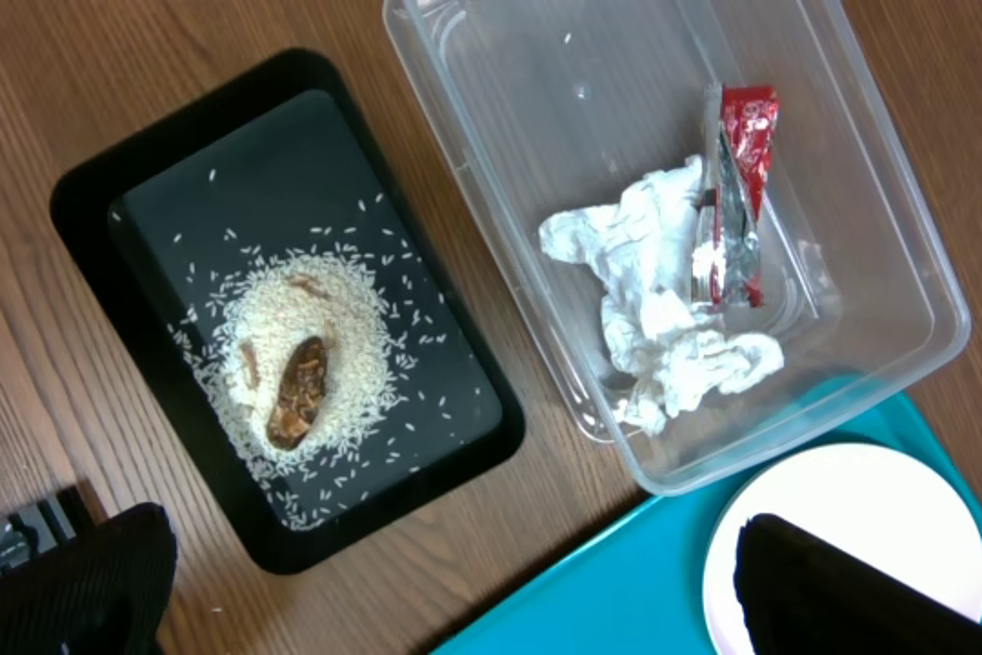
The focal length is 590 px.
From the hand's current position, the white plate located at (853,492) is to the right.
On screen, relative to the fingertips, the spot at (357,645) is lower.
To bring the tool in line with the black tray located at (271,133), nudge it left.
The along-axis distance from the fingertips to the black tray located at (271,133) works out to 31.3 centimetres.
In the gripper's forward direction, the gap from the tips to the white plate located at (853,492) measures 23.5 centimetres.
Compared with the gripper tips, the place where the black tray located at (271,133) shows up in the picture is higher.
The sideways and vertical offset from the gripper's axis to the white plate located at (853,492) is 26.6 centimetres right and 19.9 centimetres down.
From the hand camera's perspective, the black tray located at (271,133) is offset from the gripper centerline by 2.0 centimetres up.
